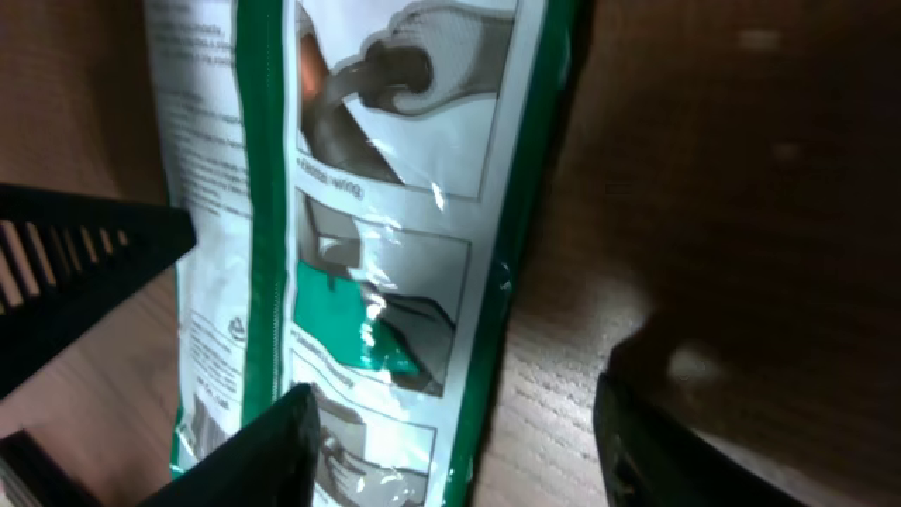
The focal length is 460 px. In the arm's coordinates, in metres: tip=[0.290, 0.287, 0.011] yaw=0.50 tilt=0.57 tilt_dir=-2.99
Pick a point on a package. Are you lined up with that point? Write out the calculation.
Package: at (355, 111)
Spot straight below the gripper: (475, 389)
Offset right in the image ~ -0.027 m
Offset up in the image ~ 0.063 m
Image right, in the arm's axes = (cos(yaw), sin(yaw)) = (cos(0.50), sin(0.50)) = (0.878, 0.479)
Image up, in the arm's axes = (-sin(yaw), cos(yaw)) = (-0.479, 0.878)
Move = offset right * image right + offset up * image up = -0.027 * (0.878, 0.479) + 0.063 * (-0.479, 0.878) = (-0.054, 0.042) m
Target = tip + move = (0.290, 0.287) + (-0.054, 0.042) = (0.236, 0.329) m
Length of the move = sqrt((-0.054)**2 + 0.042**2) = 0.068 m
Lined up (within 0.02 m)? 0.068 >= 0.02, so no
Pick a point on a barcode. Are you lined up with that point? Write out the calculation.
Barcode: at (204, 438)
Spot straight below the gripper: (475, 389)
Offset right in the image ~ -0.120 m
Offset up in the image ~ -0.059 m
Image right, in the arm's axes = (cos(yaw), sin(yaw)) = (cos(0.50), sin(0.50)) = (0.878, 0.479)
Image up, in the arm's axes = (-sin(yaw), cos(yaw)) = (-0.479, 0.878)
Move = offset right * image right + offset up * image up = -0.120 * (0.878, 0.479) + (-0.059) * (-0.479, 0.878) = (-0.077, -0.109) m
Target = tip + move = (0.290, 0.287) + (-0.077, -0.109) = (0.213, 0.178) m
Length of the move = sqrt((-0.077)**2 + (-0.109)**2) = 0.133 m
Lined up (within 0.02 m)? 0.133 >= 0.02, so no
